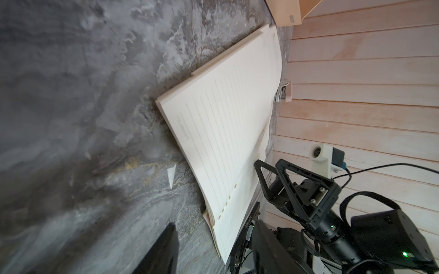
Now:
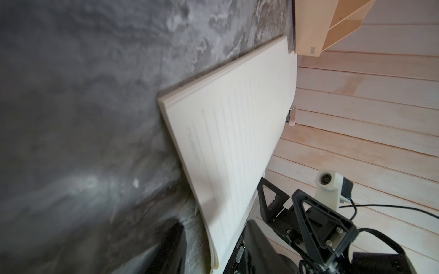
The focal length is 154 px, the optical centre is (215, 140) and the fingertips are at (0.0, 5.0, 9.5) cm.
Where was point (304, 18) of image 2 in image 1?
out of view
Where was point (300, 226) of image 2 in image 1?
[286, 190]
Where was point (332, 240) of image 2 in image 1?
[316, 199]
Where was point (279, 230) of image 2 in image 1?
[278, 203]
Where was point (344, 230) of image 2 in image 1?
[326, 188]
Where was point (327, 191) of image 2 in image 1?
[319, 162]
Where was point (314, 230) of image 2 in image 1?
[299, 192]
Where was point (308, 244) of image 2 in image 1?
[295, 205]
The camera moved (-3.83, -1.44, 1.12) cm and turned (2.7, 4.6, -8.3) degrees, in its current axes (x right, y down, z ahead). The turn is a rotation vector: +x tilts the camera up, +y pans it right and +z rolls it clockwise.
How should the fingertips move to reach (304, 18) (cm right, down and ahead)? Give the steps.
Same point in image 1: out of view, so can't triangulate
Estimated depth ~ 19.7 cm
Right of the camera ~ 11.4 cm
Down from the camera ~ -14.6 cm
From the fingertips = (right, down, depth) - fingertips = (11.4, -14.6, 19.7) - (0.0, 5.0, 9.5) = (11.4, -19.6, 10.2) cm
If I closed now, would that point be between the fingertips? no
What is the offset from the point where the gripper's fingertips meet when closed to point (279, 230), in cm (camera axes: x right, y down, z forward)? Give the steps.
Same point in image 1: (278, 203)
Lens distortion: small
Without the rotation = (278, 203) rotated by (-2.7, -4.6, 8.3) degrees = (255, 217)
Parallax in x = 255 - 279 = -24 px
Pixels from centre = 255 - 215 = 40 px
Depth = (focal length * move right - pixels from centre * move ahead) / parallax = (154 * (-3.83) - 40 * 1.12) / (-24) = (-589.82 - 44.8) / (-24) = -634.62 / (-24) = 26.4 cm
Right of the camera ~ 11.0 cm
Down from the camera ~ 14.4 cm
From the fingertips = (right, down, depth) - fingertips = (11.0, 14.4, 26.4) - (0.0, 5.0, 9.5) = (11.0, 9.4, 16.9) cm
If I closed now, would that point be between the fingertips? no
